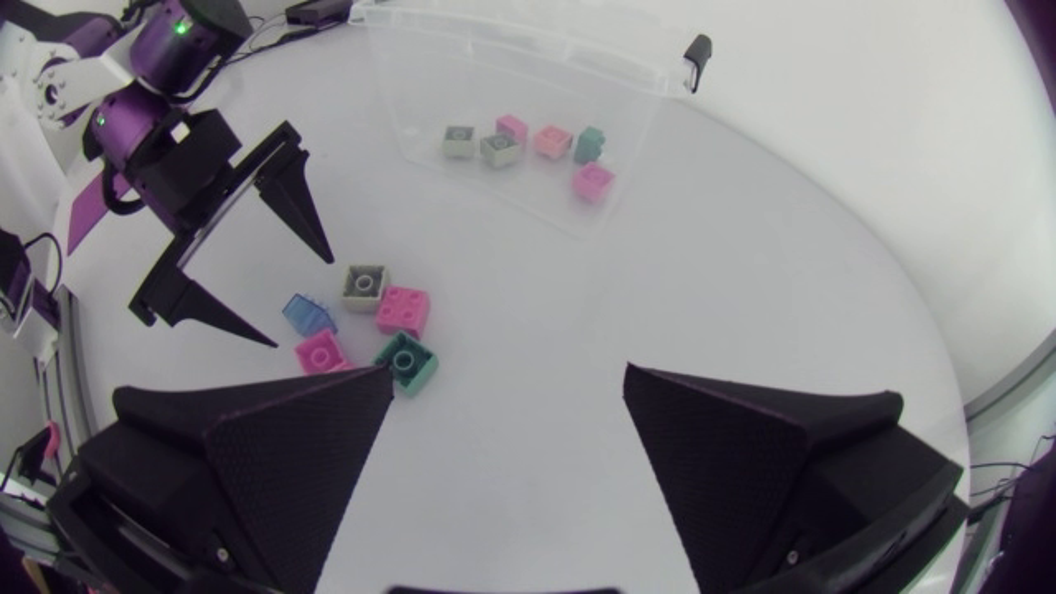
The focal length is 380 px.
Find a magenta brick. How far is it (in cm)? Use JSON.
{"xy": [405, 302], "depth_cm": 26.2}
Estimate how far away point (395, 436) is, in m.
0.223
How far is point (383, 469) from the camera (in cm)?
20.8
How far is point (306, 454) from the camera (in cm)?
6.0
